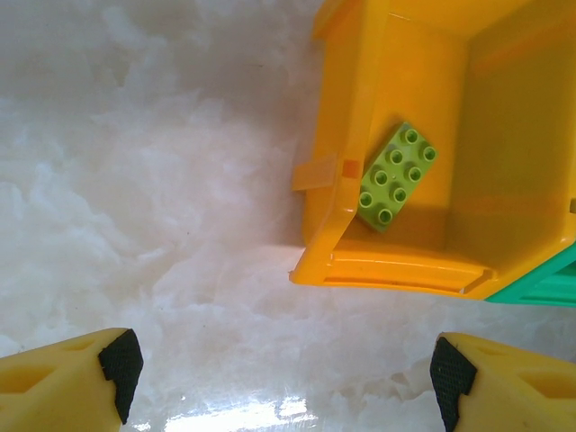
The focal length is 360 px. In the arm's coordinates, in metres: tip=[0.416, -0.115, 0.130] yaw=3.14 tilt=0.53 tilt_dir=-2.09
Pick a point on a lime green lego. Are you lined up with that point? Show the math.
Lime green lego: at (397, 171)
Spot straight below the gripper: (229, 277)
Gap right in the image ≈ 0.099 m
Gap up in the image ≈ 0.063 m
Image right, in the arm's axes = (cos(yaw), sin(yaw)) = (cos(3.14), sin(3.14)) = (-1.000, 0.002)
Image up, in the arm's axes = (-sin(yaw), cos(yaw)) = (-0.002, -1.000)
Move = gap right × image right + gap up × image up = 0.099 × (-1.000, 0.002) + 0.063 × (-0.002, -1.000) = (-0.099, -0.063) m
Goal = tip + move = (0.416, -0.115) + (-0.099, -0.063) = (0.317, -0.178) m
Distance to move = √((-0.099)² + (-0.063)²) = 0.117 m
Lined up (within 0.02 m)? 0.117 ≥ 0.02, so no
